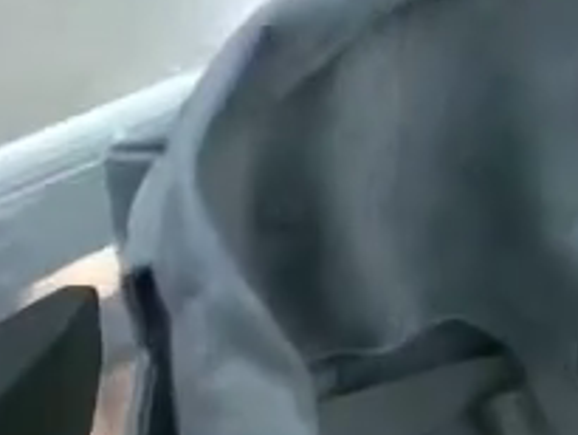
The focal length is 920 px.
the spot at (46, 309) depth value:
97mm
distance camera to the spot at (241, 377):
162mm
straight-line distance the spot at (195, 281) to the spot at (241, 377):
20mm
the spot at (435, 320) depth (from camera):
252mm
